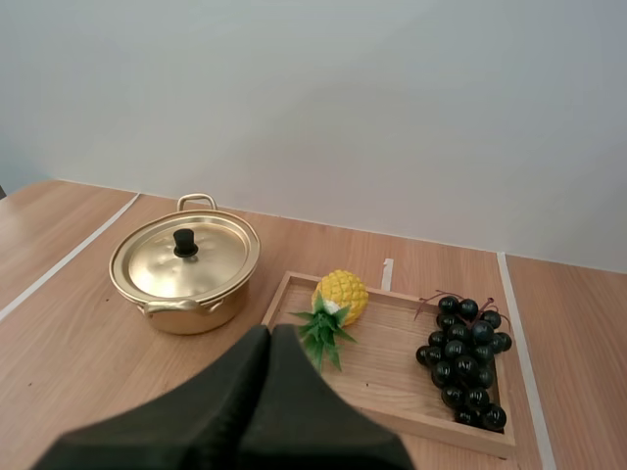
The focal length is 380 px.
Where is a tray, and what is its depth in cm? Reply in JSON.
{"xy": [382, 387], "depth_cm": 38.7}
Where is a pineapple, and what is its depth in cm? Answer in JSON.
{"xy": [338, 297], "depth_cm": 40.9}
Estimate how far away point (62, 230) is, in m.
0.59
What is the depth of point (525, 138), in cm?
46.9
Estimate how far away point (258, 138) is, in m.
0.56
